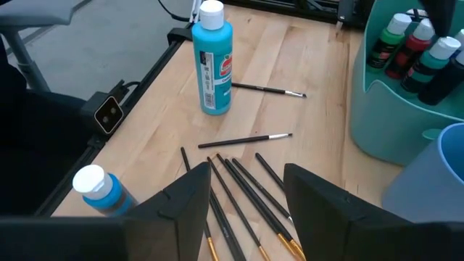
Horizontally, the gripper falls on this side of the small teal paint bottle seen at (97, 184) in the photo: right
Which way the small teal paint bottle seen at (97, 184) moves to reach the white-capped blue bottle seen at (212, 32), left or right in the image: right.
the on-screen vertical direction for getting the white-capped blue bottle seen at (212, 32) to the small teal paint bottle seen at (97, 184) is down
